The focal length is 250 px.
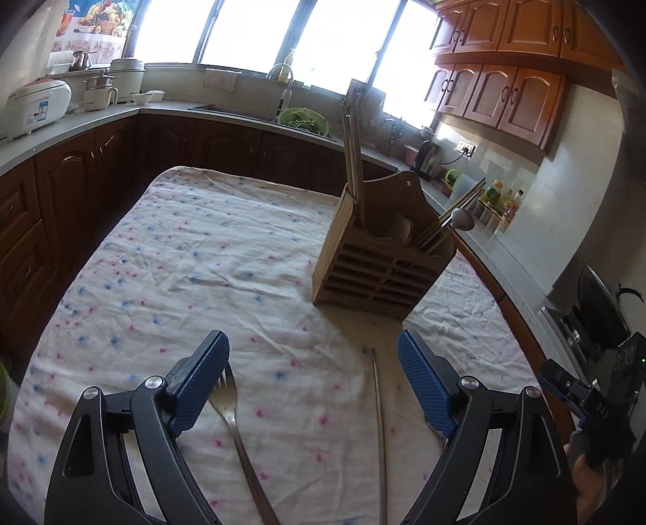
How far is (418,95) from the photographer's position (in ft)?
4.806

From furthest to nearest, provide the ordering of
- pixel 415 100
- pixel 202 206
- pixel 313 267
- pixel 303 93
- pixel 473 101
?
pixel 415 100 > pixel 303 93 > pixel 473 101 > pixel 202 206 > pixel 313 267

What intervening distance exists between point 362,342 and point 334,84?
1842 millimetres

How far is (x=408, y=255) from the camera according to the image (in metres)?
0.269

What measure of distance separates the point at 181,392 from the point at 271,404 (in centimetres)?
15.1

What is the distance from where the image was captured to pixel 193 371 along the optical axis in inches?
3.12

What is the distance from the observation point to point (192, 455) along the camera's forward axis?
5.23 inches

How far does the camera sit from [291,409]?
196mm

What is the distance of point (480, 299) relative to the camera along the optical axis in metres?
0.472

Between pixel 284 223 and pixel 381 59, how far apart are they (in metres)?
1.834

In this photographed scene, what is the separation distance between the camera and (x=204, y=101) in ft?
4.318

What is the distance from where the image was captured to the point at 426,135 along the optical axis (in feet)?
5.350

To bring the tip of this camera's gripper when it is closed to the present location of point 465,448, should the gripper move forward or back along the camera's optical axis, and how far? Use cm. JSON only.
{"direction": "back", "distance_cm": 8.8}

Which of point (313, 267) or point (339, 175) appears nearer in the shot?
point (313, 267)

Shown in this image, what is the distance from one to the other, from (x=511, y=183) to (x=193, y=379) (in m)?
1.509

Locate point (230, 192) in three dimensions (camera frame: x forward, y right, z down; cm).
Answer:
(47.2, -16.3, -14.8)

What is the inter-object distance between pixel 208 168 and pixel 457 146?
1.656 metres

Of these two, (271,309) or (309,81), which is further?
(309,81)

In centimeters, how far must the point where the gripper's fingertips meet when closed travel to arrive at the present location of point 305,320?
15.7

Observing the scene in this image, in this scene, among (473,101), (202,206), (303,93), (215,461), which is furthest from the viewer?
(303,93)

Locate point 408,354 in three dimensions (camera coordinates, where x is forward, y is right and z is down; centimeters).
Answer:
(10.3, 4.5, 4.1)

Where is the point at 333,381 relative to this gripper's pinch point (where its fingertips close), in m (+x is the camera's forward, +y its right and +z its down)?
(0.101, 0.023, 0.083)

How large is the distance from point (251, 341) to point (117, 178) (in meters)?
1.250

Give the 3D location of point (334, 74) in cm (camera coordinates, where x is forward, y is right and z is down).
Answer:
(142.2, 17.3, -139.0)

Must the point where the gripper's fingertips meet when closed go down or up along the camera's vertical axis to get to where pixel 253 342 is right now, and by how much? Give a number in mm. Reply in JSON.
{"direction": "down", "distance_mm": 44}

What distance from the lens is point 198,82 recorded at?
1.228 m

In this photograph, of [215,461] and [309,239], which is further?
[309,239]
